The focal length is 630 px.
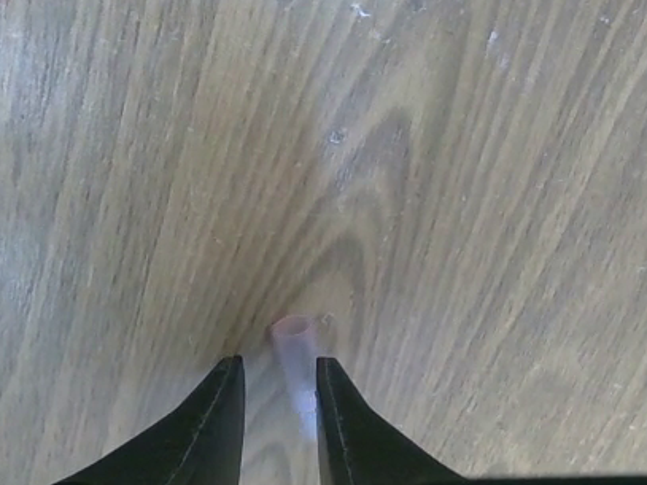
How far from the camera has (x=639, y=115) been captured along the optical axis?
15.1cm

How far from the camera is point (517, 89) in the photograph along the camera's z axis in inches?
5.64

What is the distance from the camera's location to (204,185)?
13.8cm

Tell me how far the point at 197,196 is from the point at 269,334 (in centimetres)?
3.9

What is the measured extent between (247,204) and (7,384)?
0.241 ft

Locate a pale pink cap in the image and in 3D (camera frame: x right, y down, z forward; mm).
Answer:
(293,334), at (-8, 23, 155)

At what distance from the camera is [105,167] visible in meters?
0.133

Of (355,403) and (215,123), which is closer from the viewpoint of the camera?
(355,403)

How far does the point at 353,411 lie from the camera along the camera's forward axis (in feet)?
0.345

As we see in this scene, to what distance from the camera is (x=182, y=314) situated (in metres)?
0.148

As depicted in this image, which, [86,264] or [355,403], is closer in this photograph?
[355,403]

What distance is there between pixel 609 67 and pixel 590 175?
0.081 feet

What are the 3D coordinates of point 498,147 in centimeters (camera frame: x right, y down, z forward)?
(4.0, -2.2, 14.7)

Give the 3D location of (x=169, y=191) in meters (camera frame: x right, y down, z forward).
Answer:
(-0.034, -0.011, 0.137)

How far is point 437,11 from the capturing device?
135mm

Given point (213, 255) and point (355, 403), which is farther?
point (213, 255)

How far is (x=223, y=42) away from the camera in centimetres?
12.9

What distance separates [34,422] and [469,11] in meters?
0.140
